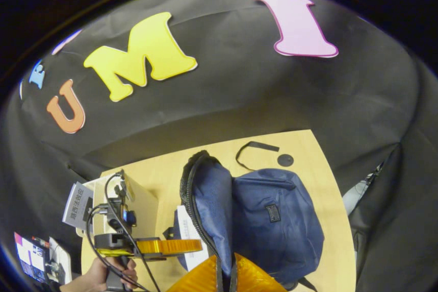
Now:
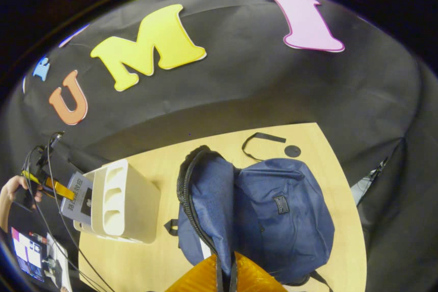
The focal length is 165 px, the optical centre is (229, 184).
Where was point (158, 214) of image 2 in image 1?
[156, 221]
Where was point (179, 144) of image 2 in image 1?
[175, 153]
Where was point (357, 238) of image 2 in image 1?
[347, 246]
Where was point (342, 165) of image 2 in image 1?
[335, 173]
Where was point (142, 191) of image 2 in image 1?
[140, 198]
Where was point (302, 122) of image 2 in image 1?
[296, 130]
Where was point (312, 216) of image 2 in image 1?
[302, 225]
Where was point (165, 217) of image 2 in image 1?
[163, 225]
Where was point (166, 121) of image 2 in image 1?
[162, 131]
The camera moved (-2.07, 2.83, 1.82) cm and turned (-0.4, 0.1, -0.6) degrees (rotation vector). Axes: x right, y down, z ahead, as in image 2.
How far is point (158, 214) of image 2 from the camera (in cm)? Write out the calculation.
In image 1: (156, 221)
Lens distortion: too large to triangulate
Estimated depth ≈ 51.7 cm
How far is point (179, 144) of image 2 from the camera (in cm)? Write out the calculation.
In image 1: (175, 153)
Lens distortion: too large to triangulate
Estimated depth ≈ 65.8 cm
